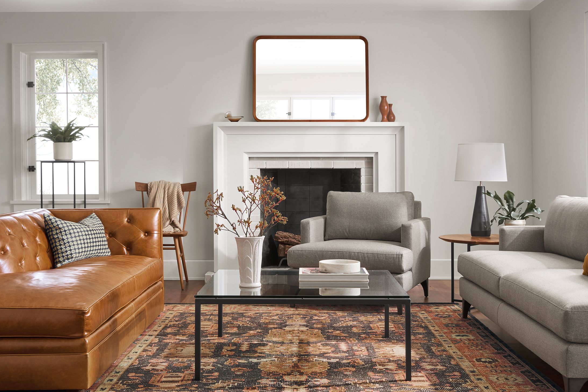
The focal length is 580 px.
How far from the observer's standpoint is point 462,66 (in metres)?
5.50

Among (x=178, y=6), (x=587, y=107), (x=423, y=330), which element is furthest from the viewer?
(x=178, y=6)

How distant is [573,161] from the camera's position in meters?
4.62

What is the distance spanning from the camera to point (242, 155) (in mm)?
5559

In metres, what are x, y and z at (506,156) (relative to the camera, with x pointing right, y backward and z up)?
(2.05, -5.48, 0.38)

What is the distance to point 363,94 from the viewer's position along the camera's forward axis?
5.51 meters

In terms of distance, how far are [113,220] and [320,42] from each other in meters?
2.71

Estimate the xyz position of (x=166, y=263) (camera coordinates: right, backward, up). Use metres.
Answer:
(-1.23, -5.65, -0.65)

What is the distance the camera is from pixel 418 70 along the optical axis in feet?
18.1

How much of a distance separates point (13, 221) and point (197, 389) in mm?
1540

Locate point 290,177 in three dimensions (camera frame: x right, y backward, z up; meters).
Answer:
(-0.03, -5.75, 0.18)

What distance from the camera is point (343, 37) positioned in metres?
5.49

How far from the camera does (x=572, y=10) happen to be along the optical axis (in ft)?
15.1

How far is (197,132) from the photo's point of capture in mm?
5613

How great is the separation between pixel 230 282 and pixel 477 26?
384cm

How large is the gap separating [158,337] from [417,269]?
1914mm

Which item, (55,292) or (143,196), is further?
(143,196)

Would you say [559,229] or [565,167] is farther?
[565,167]

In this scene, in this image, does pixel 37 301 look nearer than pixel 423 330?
Yes

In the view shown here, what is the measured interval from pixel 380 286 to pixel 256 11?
357 centimetres

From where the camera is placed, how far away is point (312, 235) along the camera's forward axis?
175 inches

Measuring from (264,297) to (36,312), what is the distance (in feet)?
3.10

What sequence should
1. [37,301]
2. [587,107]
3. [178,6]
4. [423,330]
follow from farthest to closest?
1. [178,6]
2. [587,107]
3. [423,330]
4. [37,301]
